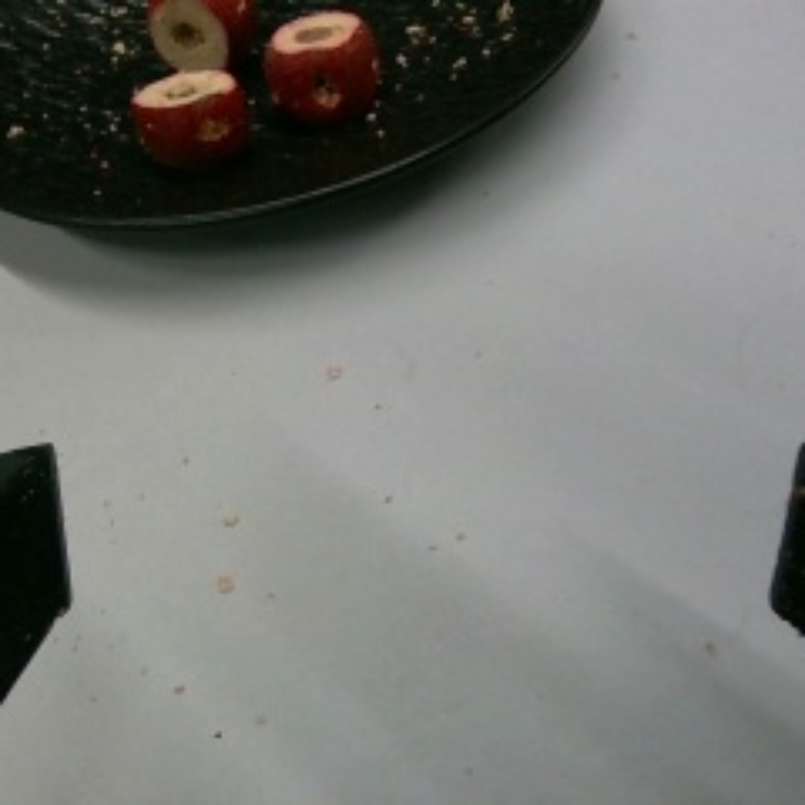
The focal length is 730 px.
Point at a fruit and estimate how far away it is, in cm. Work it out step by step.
Location: (192, 109)
Edge pixels: (135, 119), (246, 119)
Apparent size = 246 - 135 = 111 px
Physical size: about 2.7 cm
Depth = focal length * physical size / apparent size = 730 * 2.7 / 111 = 17.8 cm
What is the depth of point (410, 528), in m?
0.136
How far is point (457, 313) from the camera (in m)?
0.164
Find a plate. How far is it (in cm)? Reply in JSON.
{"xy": [41, 65], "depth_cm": 23.3}
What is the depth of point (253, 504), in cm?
14.5
